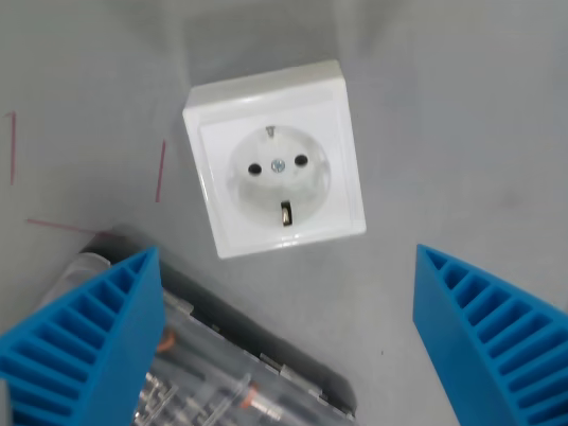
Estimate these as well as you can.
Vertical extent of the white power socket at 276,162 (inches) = 1.9
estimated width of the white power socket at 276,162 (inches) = 2.4
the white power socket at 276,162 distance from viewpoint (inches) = 10.2
